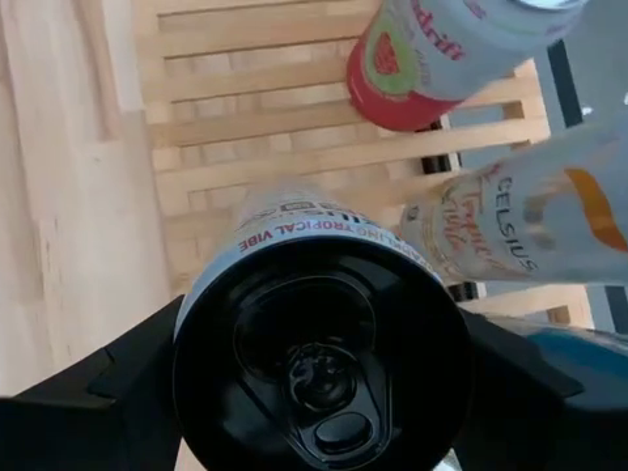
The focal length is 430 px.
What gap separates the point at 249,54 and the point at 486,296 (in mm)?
208

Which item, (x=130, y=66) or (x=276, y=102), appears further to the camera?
(x=130, y=66)

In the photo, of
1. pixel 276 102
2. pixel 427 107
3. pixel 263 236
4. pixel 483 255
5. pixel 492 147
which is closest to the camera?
pixel 263 236

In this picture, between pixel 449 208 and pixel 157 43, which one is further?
pixel 157 43

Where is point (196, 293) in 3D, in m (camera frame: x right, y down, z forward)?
(-0.022, 0.011, 0.076)

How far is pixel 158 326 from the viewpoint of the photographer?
0.269 feet

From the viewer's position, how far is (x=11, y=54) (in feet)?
1.22

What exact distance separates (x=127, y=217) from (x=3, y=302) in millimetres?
133

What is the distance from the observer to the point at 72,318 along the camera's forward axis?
36.3 centimetres

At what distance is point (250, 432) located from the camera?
0.08 meters

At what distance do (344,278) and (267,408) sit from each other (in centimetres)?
2.8

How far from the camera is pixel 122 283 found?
0.38 meters

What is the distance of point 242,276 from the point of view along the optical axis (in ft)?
0.24

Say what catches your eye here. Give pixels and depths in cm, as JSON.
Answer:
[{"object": "orange-marked can", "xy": [565, 196], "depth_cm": 13.8}, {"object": "black lid", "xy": [323, 347], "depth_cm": 7.6}]

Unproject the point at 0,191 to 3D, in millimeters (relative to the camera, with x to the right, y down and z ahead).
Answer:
(-287, -40, 358)

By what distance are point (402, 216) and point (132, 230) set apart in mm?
255

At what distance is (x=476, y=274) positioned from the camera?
200mm

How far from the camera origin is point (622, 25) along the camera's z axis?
63.47 inches
